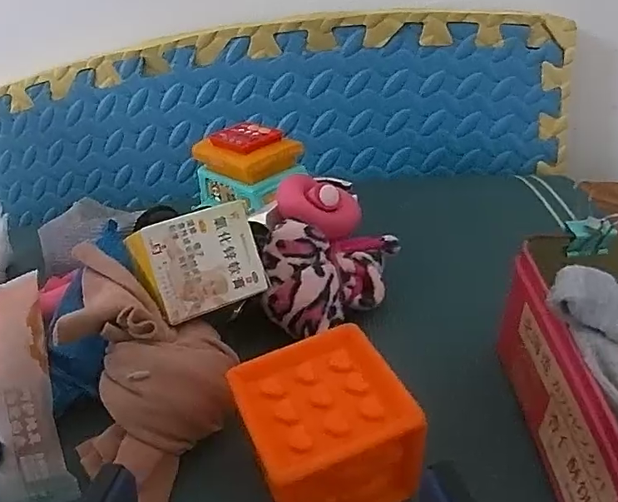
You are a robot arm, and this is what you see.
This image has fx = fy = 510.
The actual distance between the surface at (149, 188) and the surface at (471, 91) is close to 300 millimetres.
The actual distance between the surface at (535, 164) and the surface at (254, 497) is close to 387 millimetres.
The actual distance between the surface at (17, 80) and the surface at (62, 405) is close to 357 millimetres.
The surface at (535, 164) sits 438 millimetres from the camera.
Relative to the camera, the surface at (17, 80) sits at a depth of 419 millimetres.
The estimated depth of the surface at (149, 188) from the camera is 460 millimetres.
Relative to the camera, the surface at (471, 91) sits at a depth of 409 millimetres.
